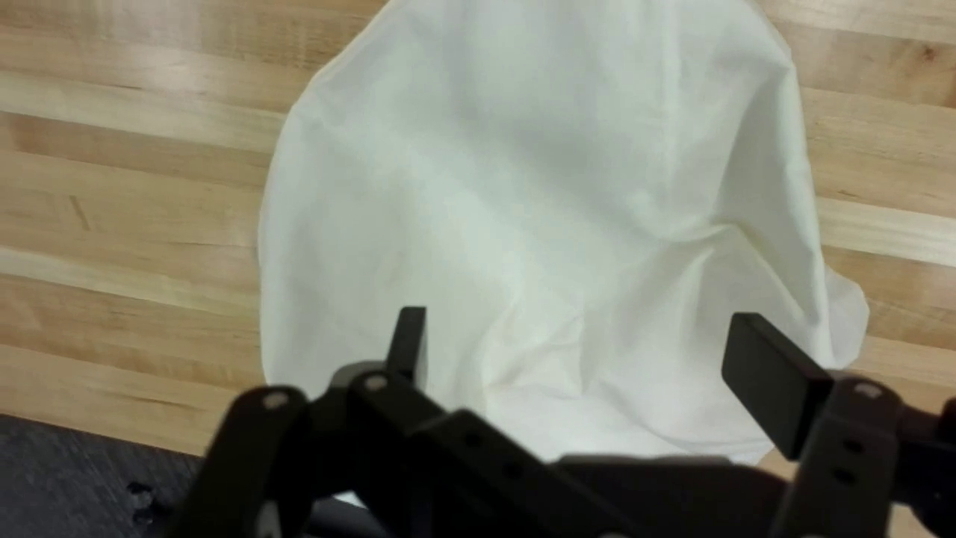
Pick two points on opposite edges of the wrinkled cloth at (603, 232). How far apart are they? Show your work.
Real span ≈ 23.3 cm
Edge pixels: (258, 232), (818, 232)
Span in the image = 818 − 258 = 560 px
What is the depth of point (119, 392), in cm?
46.3
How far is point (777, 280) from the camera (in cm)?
20.2
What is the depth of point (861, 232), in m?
0.290
